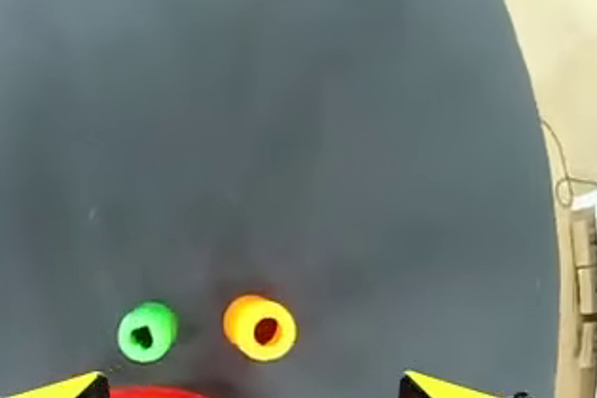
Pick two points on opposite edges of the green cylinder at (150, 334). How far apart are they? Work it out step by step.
True span ≈ 2.5 cm
Edges: (128, 312), (167, 351)
Span in the image = sqrt((167 - 128)^2 + (351 - 312)^2) = 55 px
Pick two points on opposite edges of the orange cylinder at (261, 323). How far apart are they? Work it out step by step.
True span ≈ 2.7 cm
Edges: (246, 353), (272, 302)
Span in the image = sqrt((272 - 246)^2 + (353 - 302)^2) = 57 px
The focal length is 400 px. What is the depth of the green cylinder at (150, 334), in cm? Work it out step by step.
Depth = focal length * true span / span in the image = 400 * 2.5 / 55 = 18.2 cm
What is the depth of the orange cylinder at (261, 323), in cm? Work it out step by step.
Depth = focal length * true span / span in the image = 400 * 2.7 / 57 = 18.9 cm
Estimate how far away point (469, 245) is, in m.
0.261
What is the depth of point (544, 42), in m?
1.315
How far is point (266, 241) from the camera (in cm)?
23.9
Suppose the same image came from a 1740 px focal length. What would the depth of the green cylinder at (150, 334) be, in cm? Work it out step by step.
Depth = focal length * true span / span in the image = 1740 * 2.5 / 55 = 79.1 cm
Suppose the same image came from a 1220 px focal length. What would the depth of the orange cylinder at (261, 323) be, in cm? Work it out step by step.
Depth = focal length * true span / span in the image = 1220 * 2.7 / 57 = 57.8 cm
